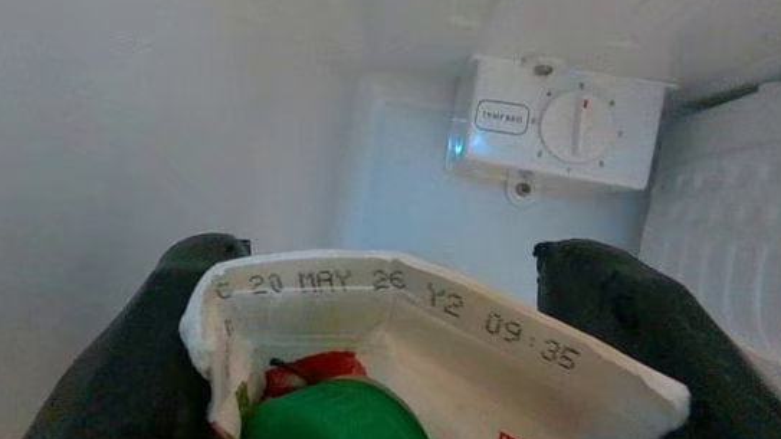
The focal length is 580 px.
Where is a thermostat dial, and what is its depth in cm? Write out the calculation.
Position in the image: (568, 124)
Opposite edges: (541, 137), (612, 118)
Size in pixels = sqrt((612 - 541)^2 + (137 - 118)^2) = 73 px
Physical size ≈ 3.2 cm
Distance from the camera = focal length * physical size / size in pixels = 580 * 3.2 / 73 = 25.4 cm
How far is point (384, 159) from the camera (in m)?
0.31
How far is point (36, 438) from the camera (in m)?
0.06
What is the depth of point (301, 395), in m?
0.07
